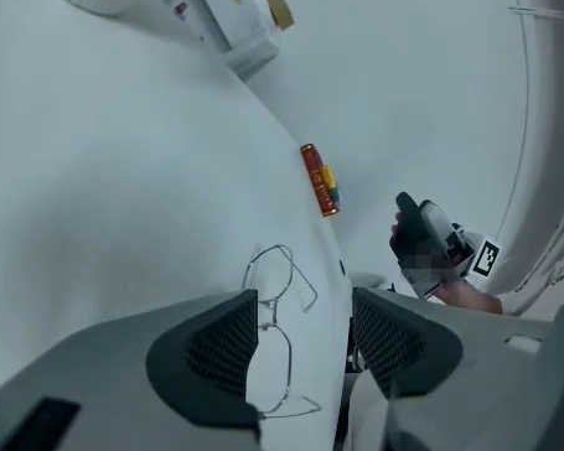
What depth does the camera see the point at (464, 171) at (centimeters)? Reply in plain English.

From where the picture was taken, the point at (464, 171) is about 78.3 cm away.

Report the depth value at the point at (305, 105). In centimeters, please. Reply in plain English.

The camera is separated from the point at (305, 105) by 67.7 cm.

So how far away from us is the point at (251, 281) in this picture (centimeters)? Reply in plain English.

Measured from the camera, the point at (251, 281) is 17.9 cm away.

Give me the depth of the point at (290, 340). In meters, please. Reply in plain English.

The point at (290, 340) sits 0.208 m from the camera.

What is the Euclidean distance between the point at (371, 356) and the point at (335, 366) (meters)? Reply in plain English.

The vector from the point at (371, 356) to the point at (335, 366) has a length of 0.312 m.

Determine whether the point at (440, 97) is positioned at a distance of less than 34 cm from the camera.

No.

